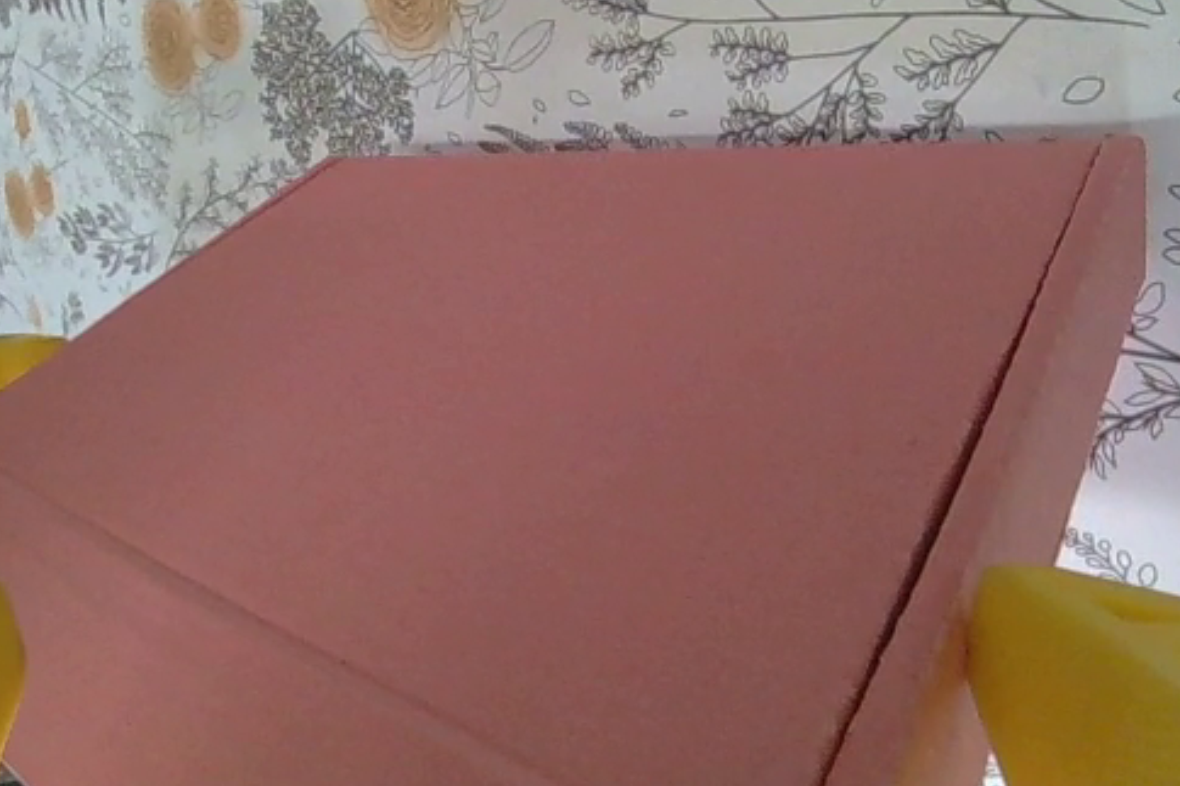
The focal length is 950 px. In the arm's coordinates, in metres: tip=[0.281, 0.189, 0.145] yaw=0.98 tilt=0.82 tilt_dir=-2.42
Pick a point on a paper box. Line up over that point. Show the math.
Paper box: at (565, 497)
Going straight down, the gripper lands at: (598, 551)
Offset right in the image ≈ -0.011 m
Offset up in the image ≈ 0.000 m
Image right, in the arm's axes = (cos(yaw), sin(yaw)) = (cos(0.98), sin(0.98)) = (0.557, 0.830)
Image up, in the arm's axes = (-sin(yaw), cos(yaw)) = (-0.830, 0.557)
Move = offset right × image right + offset up × image up = -0.011 × (0.557, 0.830) + 0.000 × (-0.830, 0.557) = (-0.006, -0.009) m
New position = tip + move = (0.281, 0.189) + (-0.006, -0.009) = (0.275, 0.180) m
Length of the move = √((-0.006)² + (-0.009)²) = 0.011 m
Lined up before moving (within 0.02 m)? 0.011 < 0.02, so yes
